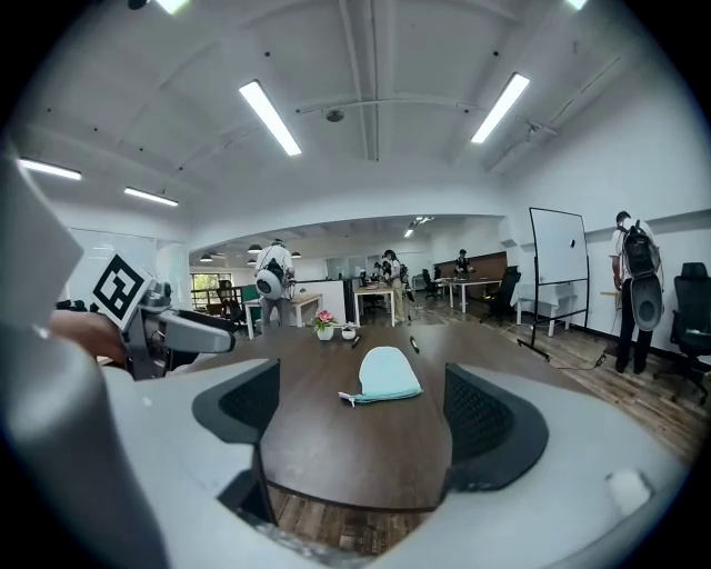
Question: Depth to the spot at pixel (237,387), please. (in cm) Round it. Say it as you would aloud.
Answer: Five centimetres

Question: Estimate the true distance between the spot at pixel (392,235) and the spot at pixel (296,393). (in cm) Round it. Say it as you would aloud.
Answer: Five hundred fifty-two centimetres

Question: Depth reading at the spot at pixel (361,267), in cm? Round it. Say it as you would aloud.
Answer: Five hundred fourteen centimetres

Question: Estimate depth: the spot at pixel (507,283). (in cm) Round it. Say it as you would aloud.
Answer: Two hundred fifty-three centimetres

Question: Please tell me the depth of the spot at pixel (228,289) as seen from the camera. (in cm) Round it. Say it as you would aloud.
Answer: Two hundred seventy-five centimetres

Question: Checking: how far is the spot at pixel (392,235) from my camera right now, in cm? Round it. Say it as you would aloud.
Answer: Five hundred forty-one centimetres

